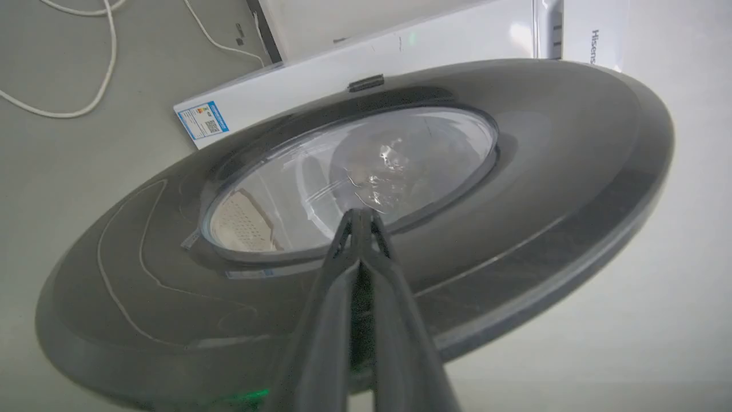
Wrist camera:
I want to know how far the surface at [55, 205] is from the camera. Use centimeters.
The depth of the surface at [55, 205] is 41.9 centimeters.
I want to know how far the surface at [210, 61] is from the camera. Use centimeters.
The depth of the surface at [210, 61] is 73.2 centimeters.
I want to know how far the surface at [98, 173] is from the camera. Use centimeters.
The depth of the surface at [98, 173] is 47.9 centimeters.
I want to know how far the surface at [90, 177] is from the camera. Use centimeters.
The depth of the surface at [90, 177] is 46.7 centimeters.
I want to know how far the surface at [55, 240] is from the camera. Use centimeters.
The depth of the surface at [55, 240] is 41.5 centimeters.
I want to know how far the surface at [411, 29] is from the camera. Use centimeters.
The depth of the surface at [411, 29] is 50.0 centimeters.
